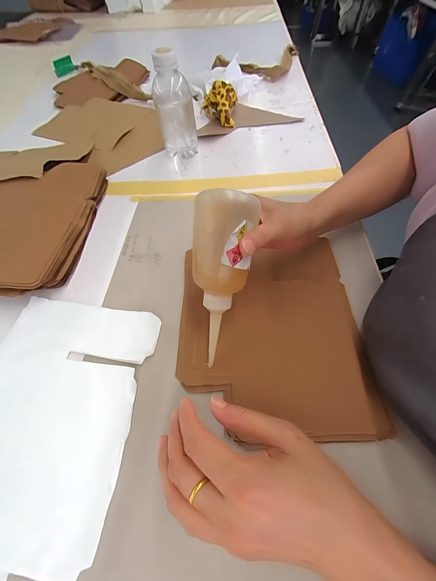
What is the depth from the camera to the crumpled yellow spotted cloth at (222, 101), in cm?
55.0
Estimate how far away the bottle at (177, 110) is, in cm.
44.5
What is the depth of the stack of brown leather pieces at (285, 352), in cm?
28.6
